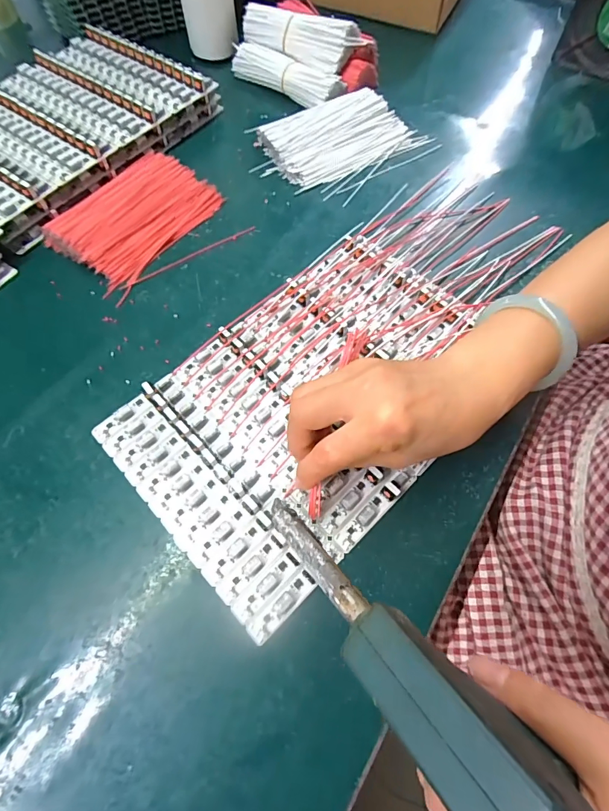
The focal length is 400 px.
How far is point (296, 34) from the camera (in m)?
0.450
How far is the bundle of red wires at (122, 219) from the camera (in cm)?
39.0
